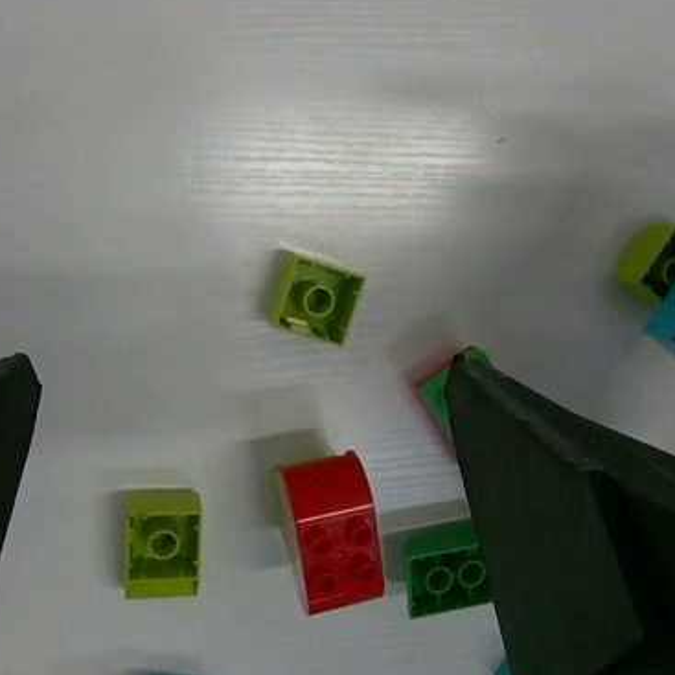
Q1. In the camera image, which way should you move to go from the green brick at pixel (160,515) toward the red lego at pixel (328,491), left or right?
A1. Right.

Q2. If a person has spotted the red lego at pixel (328,491), is looking leftward in the picture the right advice for finding the green brick at pixel (160,515)?
A2. Yes.

